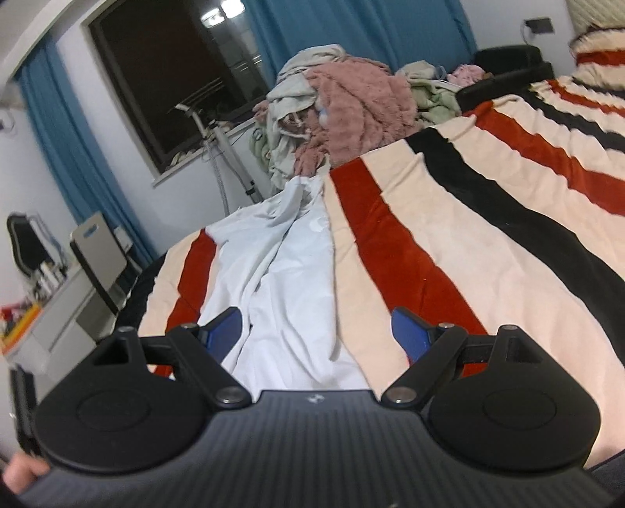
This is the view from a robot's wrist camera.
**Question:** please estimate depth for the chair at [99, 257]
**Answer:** around 115.8 cm

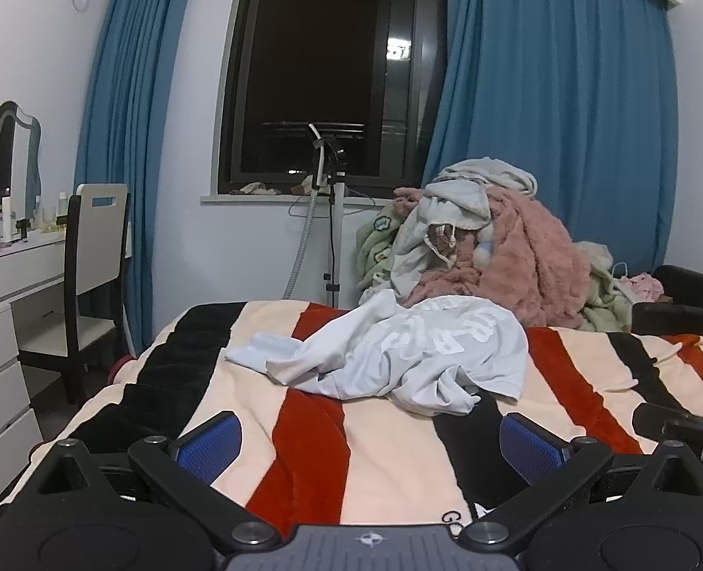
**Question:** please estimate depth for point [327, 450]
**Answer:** around 36.8 cm

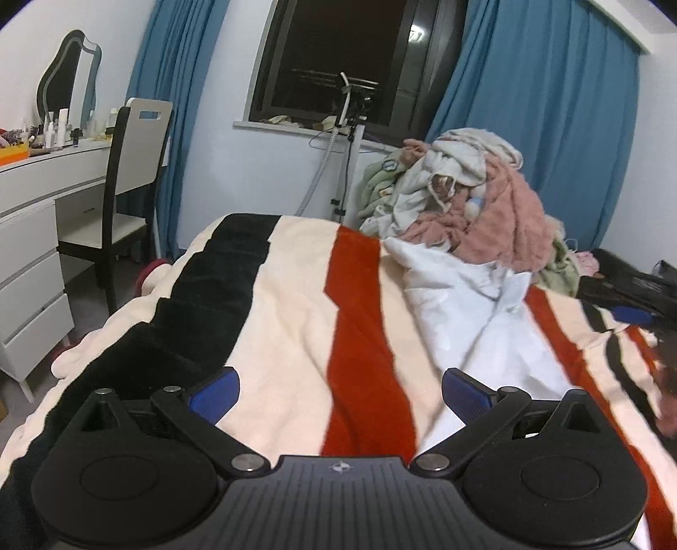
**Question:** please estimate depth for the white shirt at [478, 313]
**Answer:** around 43.2 cm

